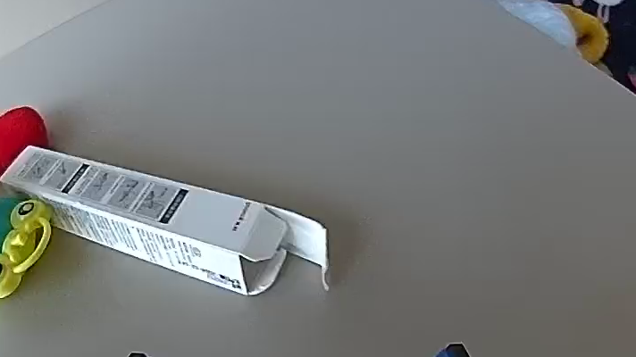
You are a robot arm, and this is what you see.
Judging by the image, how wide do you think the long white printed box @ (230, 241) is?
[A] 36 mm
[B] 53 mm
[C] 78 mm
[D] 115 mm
[A]
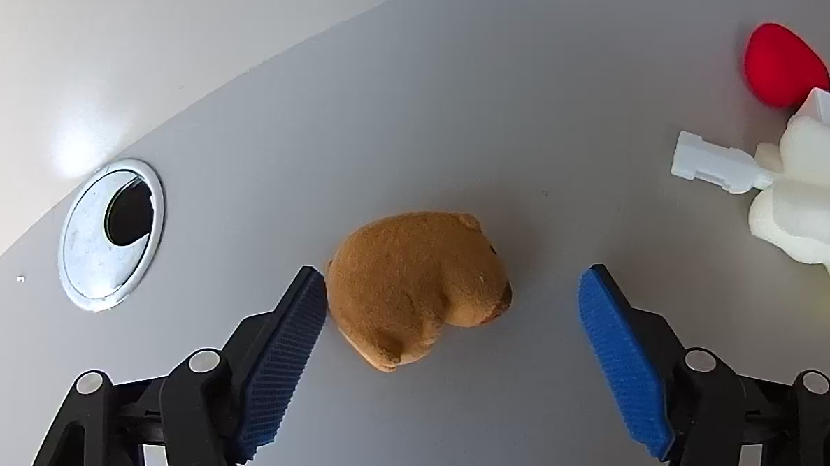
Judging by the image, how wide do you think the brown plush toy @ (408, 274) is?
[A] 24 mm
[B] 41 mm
[B]
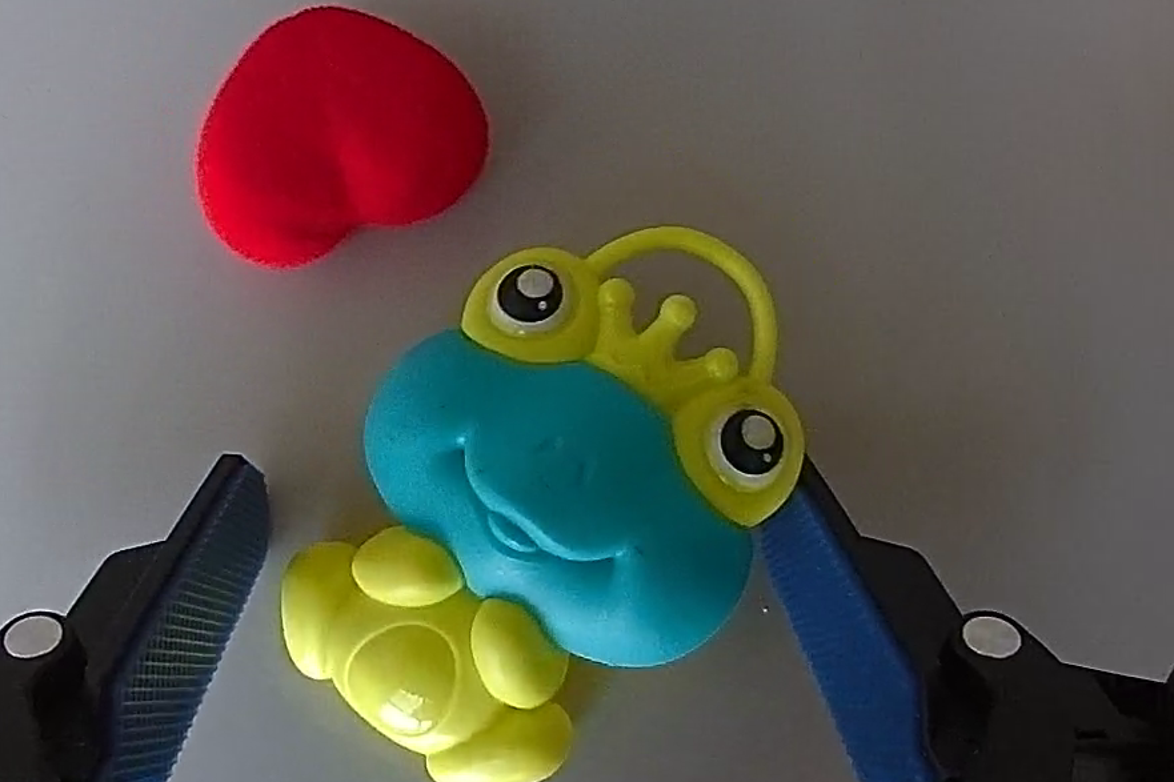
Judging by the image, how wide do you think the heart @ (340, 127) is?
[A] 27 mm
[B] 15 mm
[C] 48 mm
[C]
